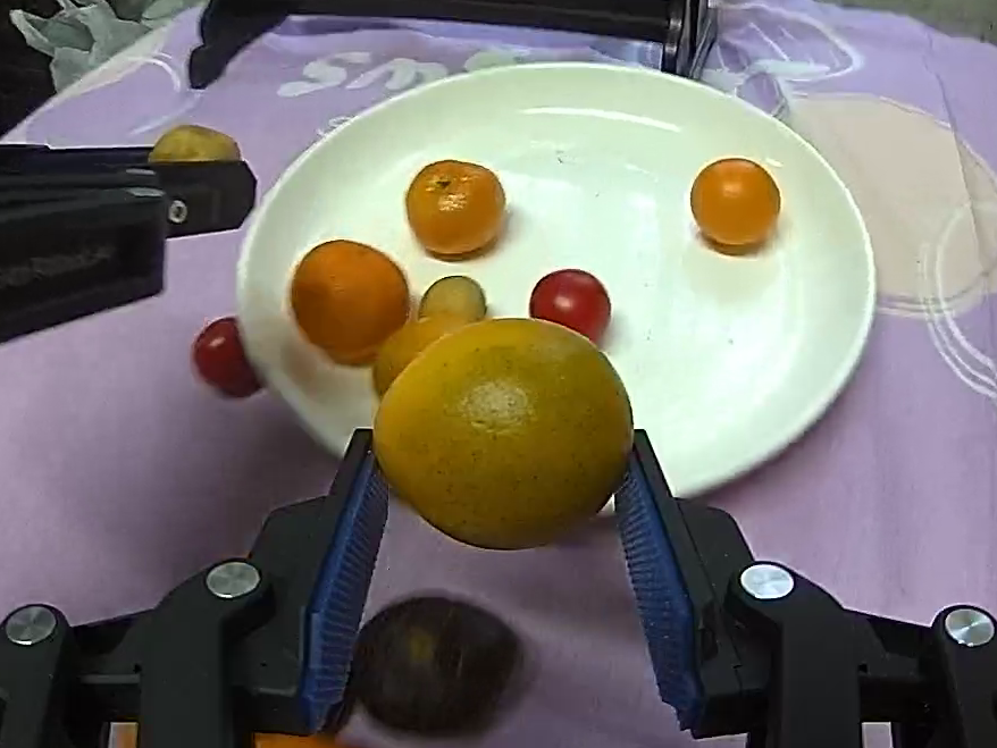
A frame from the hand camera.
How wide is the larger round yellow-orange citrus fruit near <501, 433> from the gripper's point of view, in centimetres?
Best guess: 3.8 centimetres.
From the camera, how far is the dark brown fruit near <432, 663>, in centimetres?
16.5 centimetres, roughly.
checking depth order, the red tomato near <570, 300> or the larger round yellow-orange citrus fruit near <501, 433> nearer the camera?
Looks like the larger round yellow-orange citrus fruit.
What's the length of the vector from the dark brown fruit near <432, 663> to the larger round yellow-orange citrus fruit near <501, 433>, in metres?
My estimate is 0.107 metres.
